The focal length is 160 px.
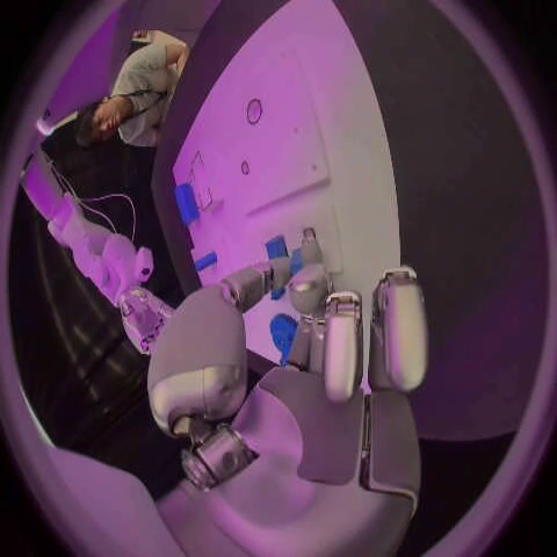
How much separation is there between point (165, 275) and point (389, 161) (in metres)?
0.717

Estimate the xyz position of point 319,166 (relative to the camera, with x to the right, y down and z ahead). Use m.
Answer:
(0.032, -0.073, 0.113)

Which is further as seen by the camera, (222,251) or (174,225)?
(174,225)

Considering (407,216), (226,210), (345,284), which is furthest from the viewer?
(226,210)

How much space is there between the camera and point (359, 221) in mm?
115

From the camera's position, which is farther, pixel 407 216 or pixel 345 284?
pixel 345 284

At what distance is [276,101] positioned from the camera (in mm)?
109

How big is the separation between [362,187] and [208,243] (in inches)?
10.15

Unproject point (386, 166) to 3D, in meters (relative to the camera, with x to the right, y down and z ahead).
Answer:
(0.078, -0.065, 0.087)

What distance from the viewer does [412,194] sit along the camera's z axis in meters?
0.084

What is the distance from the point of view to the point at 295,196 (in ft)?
0.461

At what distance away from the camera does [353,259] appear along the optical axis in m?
0.128

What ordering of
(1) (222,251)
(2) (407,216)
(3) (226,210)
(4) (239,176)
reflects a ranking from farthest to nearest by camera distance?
(1) (222,251) → (3) (226,210) → (4) (239,176) → (2) (407,216)

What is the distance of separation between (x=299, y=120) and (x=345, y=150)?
0.143 feet

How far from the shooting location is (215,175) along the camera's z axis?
189 millimetres

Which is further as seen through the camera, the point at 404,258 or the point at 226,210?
the point at 226,210

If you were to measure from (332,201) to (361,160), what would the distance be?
3.6 cm

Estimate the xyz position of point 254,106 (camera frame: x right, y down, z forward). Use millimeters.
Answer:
(-26, -141, 122)

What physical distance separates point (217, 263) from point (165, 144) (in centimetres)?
31.9

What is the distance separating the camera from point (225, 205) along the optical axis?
20.5 cm

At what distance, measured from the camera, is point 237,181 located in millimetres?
173

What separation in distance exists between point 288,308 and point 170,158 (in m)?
0.400

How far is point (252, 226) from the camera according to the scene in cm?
18.8
